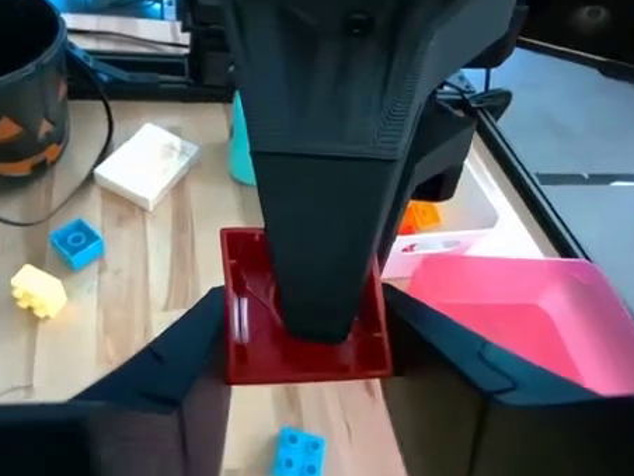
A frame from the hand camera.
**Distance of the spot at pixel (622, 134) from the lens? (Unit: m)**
2.625 m

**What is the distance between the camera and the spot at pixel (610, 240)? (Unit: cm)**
202.4 cm

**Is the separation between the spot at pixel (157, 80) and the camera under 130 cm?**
yes

